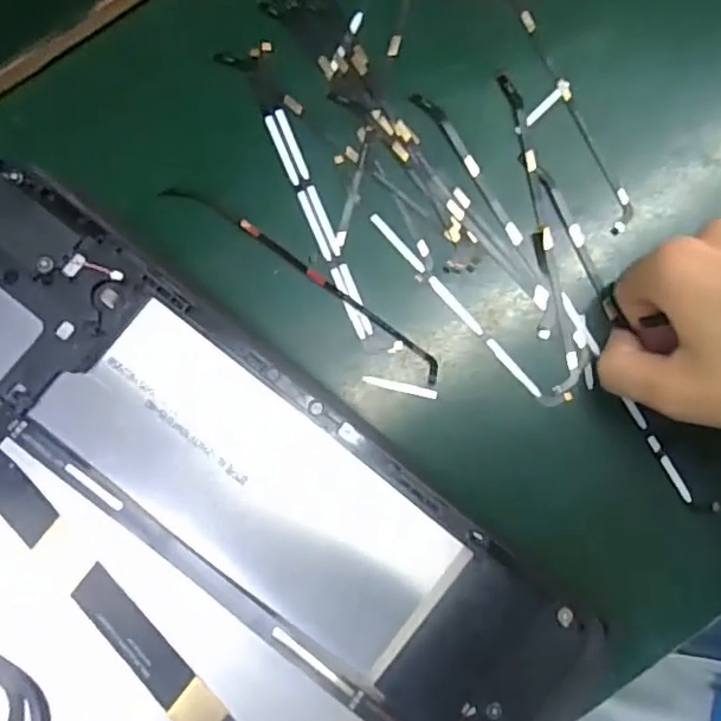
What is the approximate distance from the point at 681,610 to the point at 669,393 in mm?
102

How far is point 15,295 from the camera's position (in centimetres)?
21.9

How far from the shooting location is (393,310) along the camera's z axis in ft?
0.93

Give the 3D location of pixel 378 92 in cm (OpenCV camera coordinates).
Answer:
(0.9, -11.5, 29.2)

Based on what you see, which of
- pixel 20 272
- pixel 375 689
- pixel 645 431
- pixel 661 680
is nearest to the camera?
pixel 375 689

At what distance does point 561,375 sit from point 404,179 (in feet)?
0.35

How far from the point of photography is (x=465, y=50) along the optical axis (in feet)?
0.96

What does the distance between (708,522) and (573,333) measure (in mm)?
99

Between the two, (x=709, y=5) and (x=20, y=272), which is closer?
(x=20, y=272)

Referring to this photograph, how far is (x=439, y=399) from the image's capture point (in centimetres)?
27.7

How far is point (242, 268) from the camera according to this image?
0.28m

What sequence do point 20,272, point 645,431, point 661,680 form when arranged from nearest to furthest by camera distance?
point 20,272
point 645,431
point 661,680

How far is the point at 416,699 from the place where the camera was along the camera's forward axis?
0.648 feet

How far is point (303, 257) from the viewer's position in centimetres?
28.5

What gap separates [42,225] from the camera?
0.22m

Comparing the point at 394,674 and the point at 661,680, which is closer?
the point at 394,674

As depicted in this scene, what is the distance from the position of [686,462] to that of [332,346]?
157 mm

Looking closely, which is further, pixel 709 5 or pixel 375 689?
pixel 709 5

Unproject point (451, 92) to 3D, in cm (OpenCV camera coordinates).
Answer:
(4.0, -11.5, 28.9)

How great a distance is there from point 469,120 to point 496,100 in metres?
0.01

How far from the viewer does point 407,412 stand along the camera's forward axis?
27.6 cm

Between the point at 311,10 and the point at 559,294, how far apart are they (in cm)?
16.3

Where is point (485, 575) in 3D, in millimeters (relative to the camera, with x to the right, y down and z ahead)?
(40, 68, 201)
